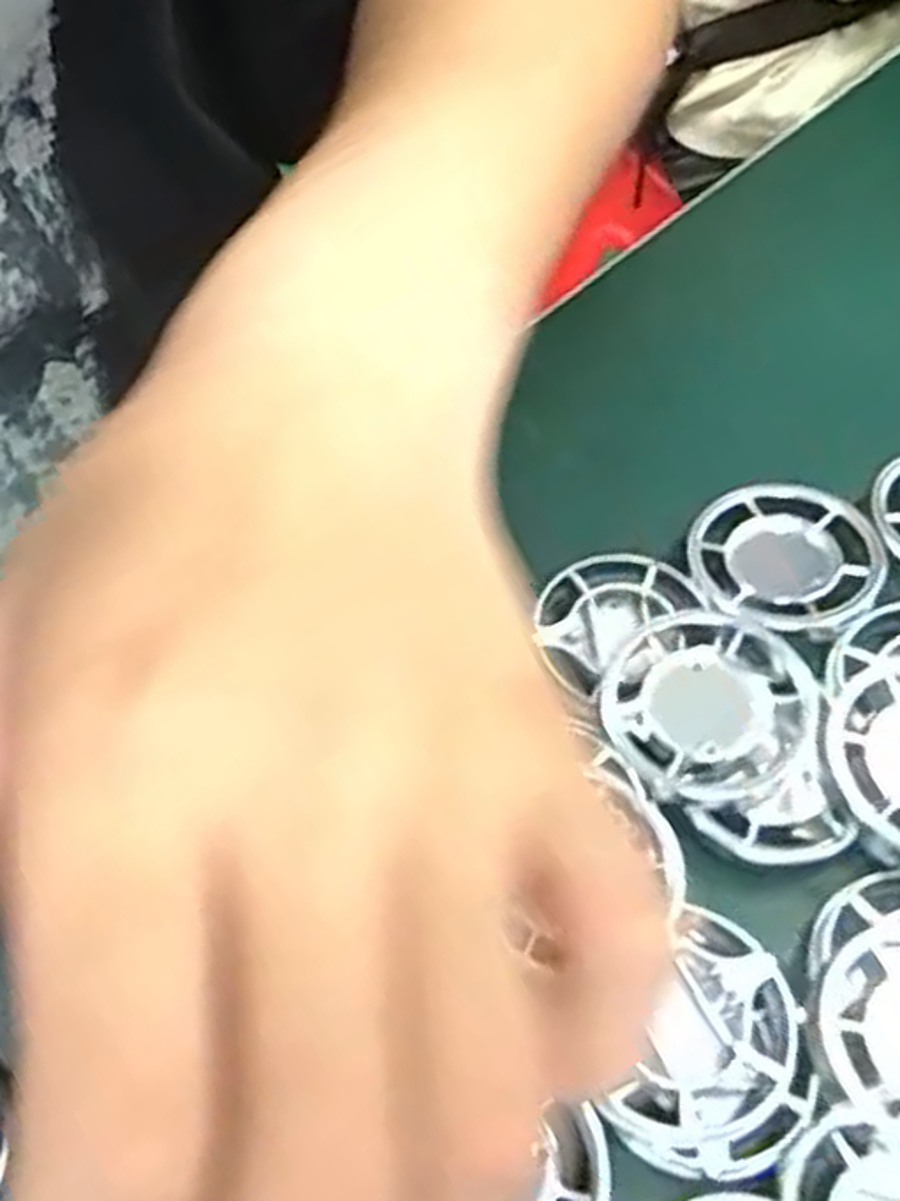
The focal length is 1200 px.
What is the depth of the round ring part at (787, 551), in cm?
25.8
